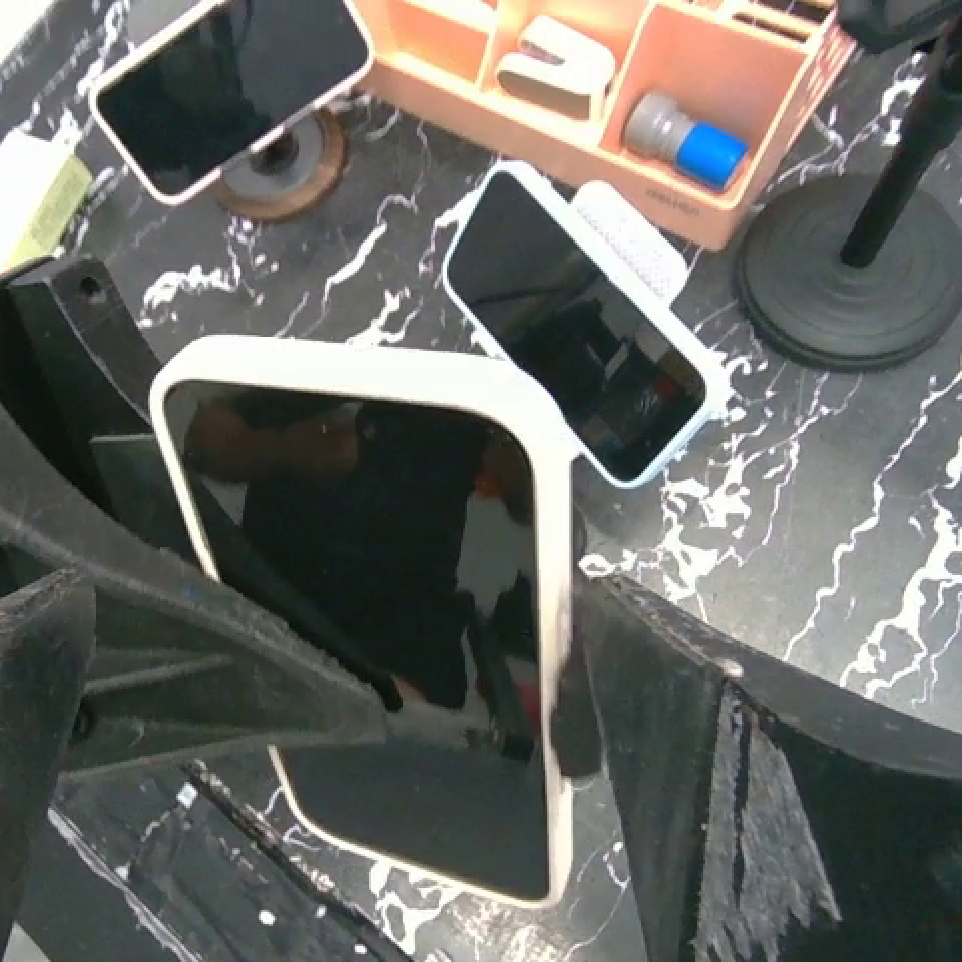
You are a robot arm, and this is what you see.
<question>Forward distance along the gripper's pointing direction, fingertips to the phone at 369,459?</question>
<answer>1.3 cm</answer>
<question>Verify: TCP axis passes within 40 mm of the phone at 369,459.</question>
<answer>Yes</answer>
